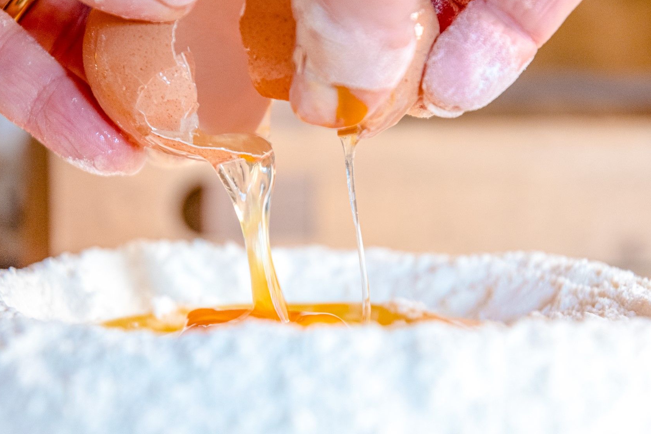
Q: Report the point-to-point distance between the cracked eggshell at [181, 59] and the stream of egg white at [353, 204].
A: Somewhere around 4 centimetres.
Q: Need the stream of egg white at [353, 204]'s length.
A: About 4 centimetres, I think.
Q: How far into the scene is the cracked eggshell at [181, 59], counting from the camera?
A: It's about 22 centimetres away.
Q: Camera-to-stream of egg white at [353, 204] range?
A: The depth is 23 centimetres.
